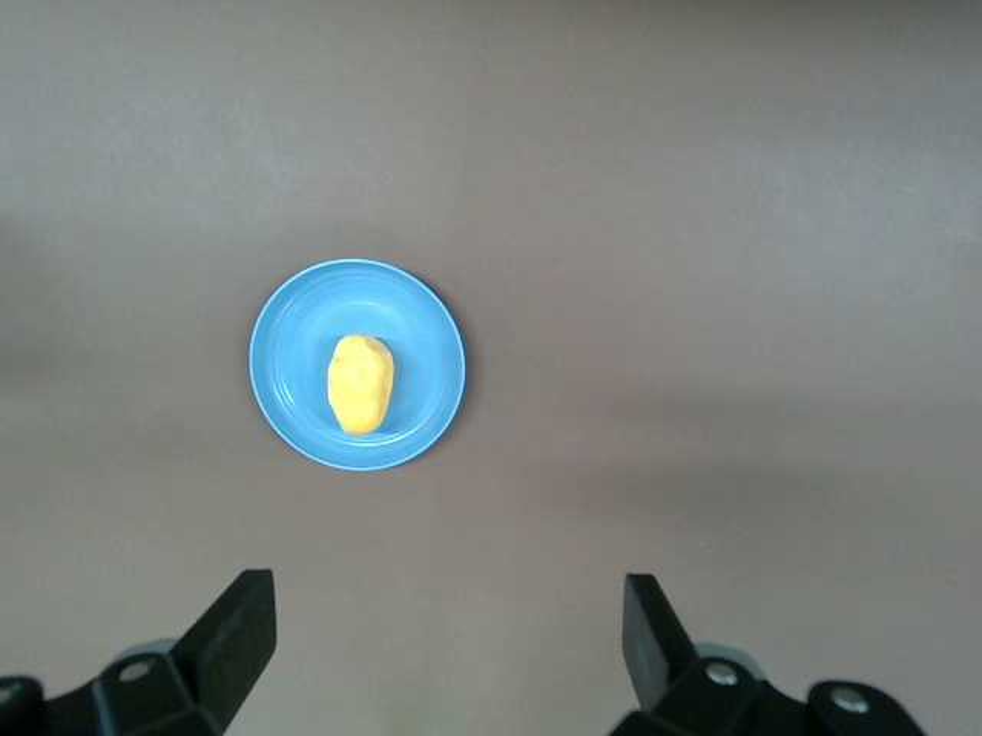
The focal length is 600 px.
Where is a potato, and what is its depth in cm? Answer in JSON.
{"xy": [362, 384], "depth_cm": 51.9}
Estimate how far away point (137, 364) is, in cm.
56.8
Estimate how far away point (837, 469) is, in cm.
57.9
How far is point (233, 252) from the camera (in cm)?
54.8
